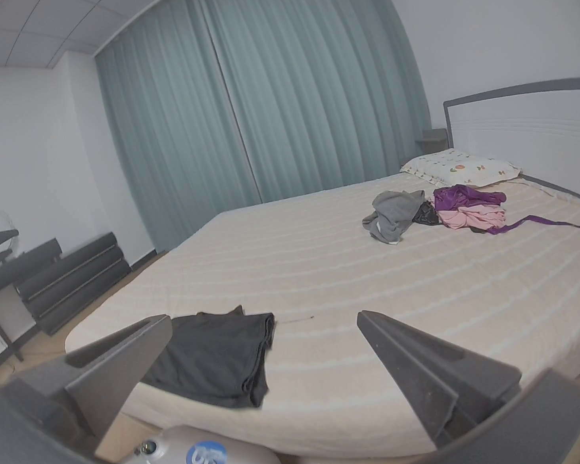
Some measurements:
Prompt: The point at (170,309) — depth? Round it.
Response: around 57 centimeters

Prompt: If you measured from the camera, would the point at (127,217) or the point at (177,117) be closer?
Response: the point at (177,117)

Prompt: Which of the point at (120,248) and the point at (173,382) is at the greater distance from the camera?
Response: the point at (120,248)

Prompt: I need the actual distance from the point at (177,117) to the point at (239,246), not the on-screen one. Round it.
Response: around 167 centimeters

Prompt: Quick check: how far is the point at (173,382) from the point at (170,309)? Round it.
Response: around 29 centimeters

